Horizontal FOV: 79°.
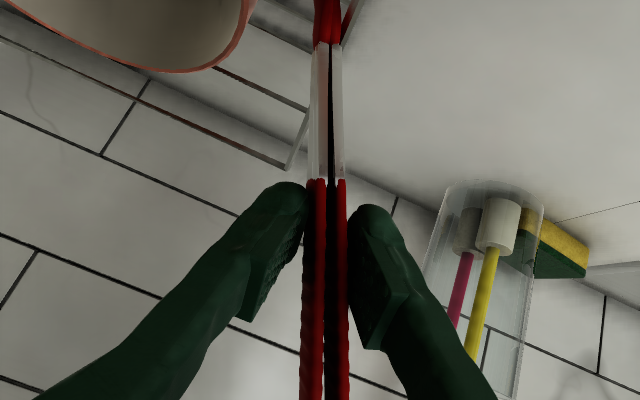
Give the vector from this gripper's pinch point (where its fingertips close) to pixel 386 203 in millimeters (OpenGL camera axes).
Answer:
(75, 6, -309)

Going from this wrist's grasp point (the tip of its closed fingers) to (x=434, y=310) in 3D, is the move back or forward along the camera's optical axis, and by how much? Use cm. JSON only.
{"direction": "back", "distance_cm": 3.7}

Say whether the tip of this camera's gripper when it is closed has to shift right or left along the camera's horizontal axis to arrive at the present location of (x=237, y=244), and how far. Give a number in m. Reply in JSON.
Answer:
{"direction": "left", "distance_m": 0.022}

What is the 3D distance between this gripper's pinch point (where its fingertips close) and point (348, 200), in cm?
29.9

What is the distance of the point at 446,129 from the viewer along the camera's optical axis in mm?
312

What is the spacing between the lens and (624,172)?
0.28 meters

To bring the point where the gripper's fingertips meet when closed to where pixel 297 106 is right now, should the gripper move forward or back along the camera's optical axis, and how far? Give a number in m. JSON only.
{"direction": "forward", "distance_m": 0.130}

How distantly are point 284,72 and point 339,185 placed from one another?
0.23m

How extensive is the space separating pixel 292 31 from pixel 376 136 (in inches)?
4.91

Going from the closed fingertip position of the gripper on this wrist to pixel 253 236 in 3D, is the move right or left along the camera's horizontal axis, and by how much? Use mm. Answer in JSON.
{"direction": "left", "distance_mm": 18}

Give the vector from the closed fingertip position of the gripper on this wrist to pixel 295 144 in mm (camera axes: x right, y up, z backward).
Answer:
(-14, 41, -78)

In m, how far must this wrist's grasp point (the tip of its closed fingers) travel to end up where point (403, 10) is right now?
0.16

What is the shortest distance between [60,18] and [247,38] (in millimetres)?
125

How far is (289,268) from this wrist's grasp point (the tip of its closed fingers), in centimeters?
26.9

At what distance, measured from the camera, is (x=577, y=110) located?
0.25 m

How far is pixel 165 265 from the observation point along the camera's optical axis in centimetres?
36.6

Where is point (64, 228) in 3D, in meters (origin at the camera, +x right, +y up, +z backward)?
(-0.232, -0.026, -0.353)

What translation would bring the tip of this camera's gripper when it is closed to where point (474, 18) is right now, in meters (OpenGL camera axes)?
(0.085, 0.111, -0.080)

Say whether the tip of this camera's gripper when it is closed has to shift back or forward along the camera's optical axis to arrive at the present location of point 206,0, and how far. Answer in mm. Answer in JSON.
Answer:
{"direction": "forward", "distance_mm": 84}

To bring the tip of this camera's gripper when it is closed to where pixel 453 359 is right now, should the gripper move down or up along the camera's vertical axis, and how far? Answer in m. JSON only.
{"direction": "down", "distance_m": 0.025}
